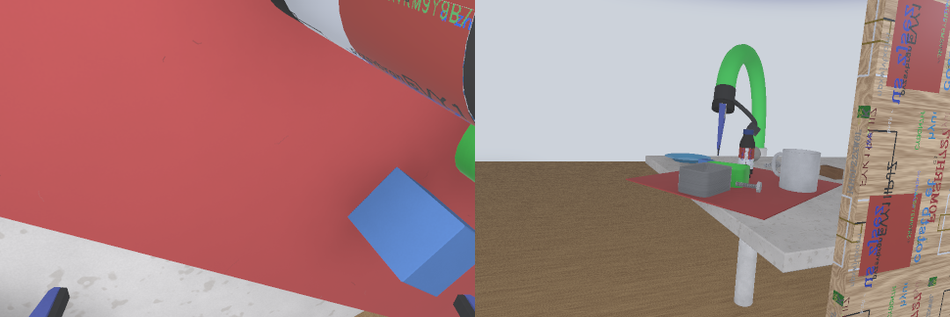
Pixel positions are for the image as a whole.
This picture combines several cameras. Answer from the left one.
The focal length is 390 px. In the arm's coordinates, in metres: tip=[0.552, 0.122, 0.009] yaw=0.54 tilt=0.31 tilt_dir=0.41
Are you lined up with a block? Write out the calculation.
Block: pixel (418, 234)
Where the gripper would land: (213, 189)
Gap right in the image ≈ 0.076 m
Gap up in the image ≈ -0.017 m
Image right, in the arm's axes = (cos(yaw), sin(yaw)) = (cos(0.54), sin(0.54)) = (0.858, 0.514)
Image up, in the arm's axes = (-sin(yaw), cos(yaw)) = (-0.514, 0.858)
Move = gap right · image right + gap up · image up = 0.076 · (0.858, 0.514) + (-0.017) · (-0.514, 0.858) = (0.074, 0.024) m
New position = tip + move = (0.552, 0.122) + (0.074, 0.024) = (0.626, 0.146) m
Length of the move = √(0.074² + 0.024²) = 0.078 m
Lined up (within 0.02 m)? 0.078 ≥ 0.02, so no
